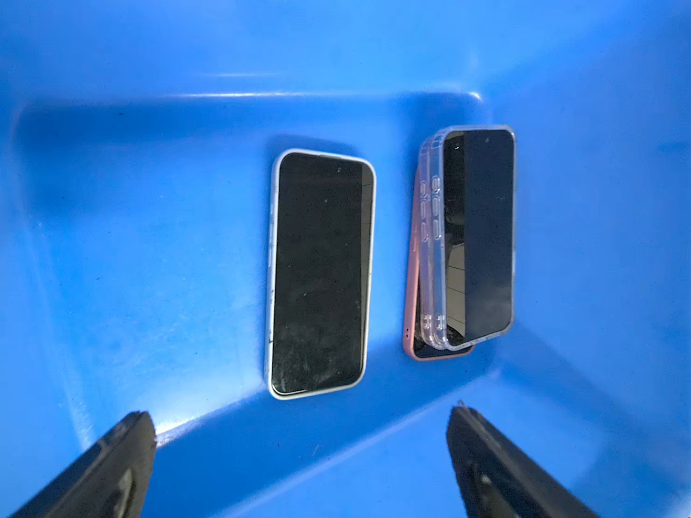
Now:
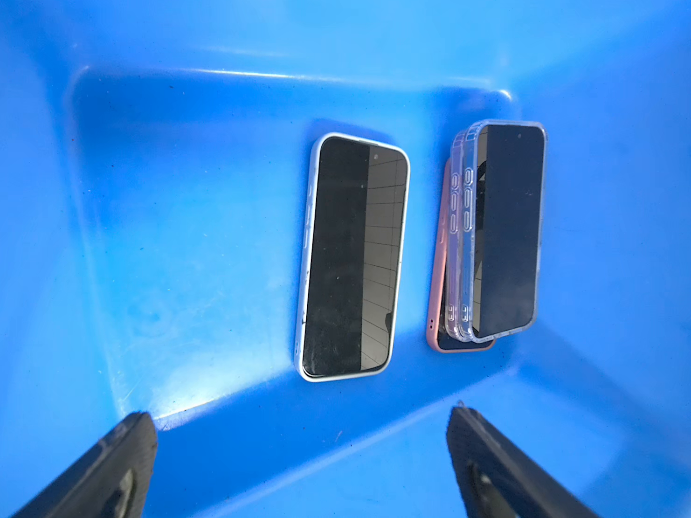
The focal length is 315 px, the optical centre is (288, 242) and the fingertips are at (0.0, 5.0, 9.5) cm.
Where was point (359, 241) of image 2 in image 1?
[325, 257]
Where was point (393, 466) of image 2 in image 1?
[372, 477]
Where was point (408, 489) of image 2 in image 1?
[385, 501]
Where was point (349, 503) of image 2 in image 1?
out of view
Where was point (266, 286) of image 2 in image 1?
[232, 306]
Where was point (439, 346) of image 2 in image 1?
[416, 354]
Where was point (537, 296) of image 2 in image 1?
[515, 299]
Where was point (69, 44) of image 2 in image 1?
[9, 82]
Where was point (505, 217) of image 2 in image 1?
[478, 221]
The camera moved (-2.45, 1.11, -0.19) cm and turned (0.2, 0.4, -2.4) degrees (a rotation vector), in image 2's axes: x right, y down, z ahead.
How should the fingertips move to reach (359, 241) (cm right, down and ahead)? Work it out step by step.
Match in image 1: (325, 257)
Lens distortion: small
Without the rotation = (325, 257) rotated by (-0.2, -0.4, 2.4) degrees = (322, 260)
Disparity in x = 322 - 359 = -37 px
Pixels from centre = 322 - 288 = 34 px
Depth = (focal length * move right - pixels from centre * move ahead) / disparity = (315 * (-2.45) - 34 * (-0.19)) / (-37) = (-771.75 - (-6.46)) / (-37) = -765.29 / (-37) = 20.7 cm
Right of the camera = (x - centre x) * depth / focal length = (359 - 288) * 20.7 / 315 = 4.7 cm
Down from the camera = (y - centre y) * depth / focal length = (241 - 242) * 20.7 / 315 = -0.1 cm
From the fingertips = (right, down, depth) - fingertips = (4.7, -0.1, 20.7) - (0.0, 5.0, 9.5) = (4.7, -5.1, 11.2) cm
Between the fingers? no
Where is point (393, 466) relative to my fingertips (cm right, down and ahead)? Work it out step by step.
Match in image 1: (372, 477)
Lens distortion: small
Without the rotation = (372, 477) rotated by (-0.2, -0.4, 2.4) degrees = (360, 482)
Disparity in x = 360 - 393 = -33 px
Pixels from centre = 360 - 288 = 72 px
Depth = (focal length * move right - pixels from centre * move ahead) / disparity = (315 * (-2.45) - 72 * (-0.19)) / (-33) = (-771.75 - (-13.68)) / (-33) = -758.07 / (-33) = 23.0 cm
Right of the camera ~ 7.7 cm
Down from the camera ~ 15.4 cm
From the fingertips = (right, down, depth) - fingertips = (7.7, 15.4, 23.0) - (0.0, 5.0, 9.5) = (7.7, 10.4, 13.5) cm
Between the fingers? no
